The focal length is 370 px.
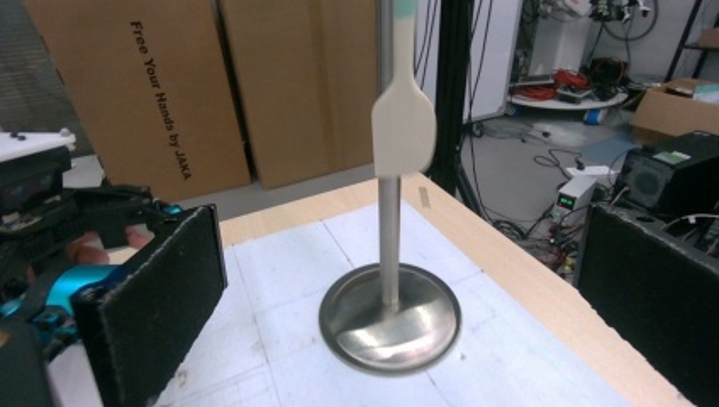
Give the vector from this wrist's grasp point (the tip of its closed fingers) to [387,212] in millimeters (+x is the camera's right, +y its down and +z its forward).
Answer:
(16, -1, 203)

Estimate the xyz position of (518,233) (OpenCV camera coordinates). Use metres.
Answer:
(0.651, 0.117, 1.494)

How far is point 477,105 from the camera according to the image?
7.893 feet

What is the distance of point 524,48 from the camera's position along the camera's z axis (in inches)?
111.76

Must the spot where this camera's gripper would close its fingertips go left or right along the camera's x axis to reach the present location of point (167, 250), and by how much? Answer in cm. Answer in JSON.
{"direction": "left", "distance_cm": 4.5}

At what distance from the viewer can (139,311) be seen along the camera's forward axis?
6.1 centimetres

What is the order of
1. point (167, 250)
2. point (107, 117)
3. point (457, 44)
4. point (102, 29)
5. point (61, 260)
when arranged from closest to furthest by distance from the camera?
1. point (167, 250)
2. point (61, 260)
3. point (457, 44)
4. point (102, 29)
5. point (107, 117)

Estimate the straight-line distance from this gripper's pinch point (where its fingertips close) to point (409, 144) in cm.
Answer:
8.8

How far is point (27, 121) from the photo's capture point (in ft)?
8.023

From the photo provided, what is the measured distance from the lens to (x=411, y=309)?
0.380 m

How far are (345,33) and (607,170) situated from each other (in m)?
1.494

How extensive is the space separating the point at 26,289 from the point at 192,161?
5.640 feet

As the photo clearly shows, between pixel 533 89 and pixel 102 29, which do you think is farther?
pixel 533 89

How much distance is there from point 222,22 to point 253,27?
0.172m

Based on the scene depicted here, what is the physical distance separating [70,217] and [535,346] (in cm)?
40.9

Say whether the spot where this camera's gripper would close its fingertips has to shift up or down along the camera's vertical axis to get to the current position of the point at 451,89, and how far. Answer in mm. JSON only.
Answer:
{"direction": "up", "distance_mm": 421}

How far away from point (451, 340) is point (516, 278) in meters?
0.127

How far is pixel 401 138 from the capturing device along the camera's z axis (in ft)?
0.617

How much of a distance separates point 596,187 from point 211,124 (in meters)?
1.783

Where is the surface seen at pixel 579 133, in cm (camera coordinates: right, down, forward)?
(145.5, -47.0, 240.9)

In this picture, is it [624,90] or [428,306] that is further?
[624,90]

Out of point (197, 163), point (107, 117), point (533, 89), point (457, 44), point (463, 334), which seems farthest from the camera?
point (533, 89)

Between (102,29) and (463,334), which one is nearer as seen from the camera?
(463,334)

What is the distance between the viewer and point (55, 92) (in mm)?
2423

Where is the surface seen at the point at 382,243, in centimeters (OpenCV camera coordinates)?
(2.2, 3.5, 33.7)

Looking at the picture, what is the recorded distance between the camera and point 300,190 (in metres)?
1.932

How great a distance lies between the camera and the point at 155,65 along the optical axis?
1.542m
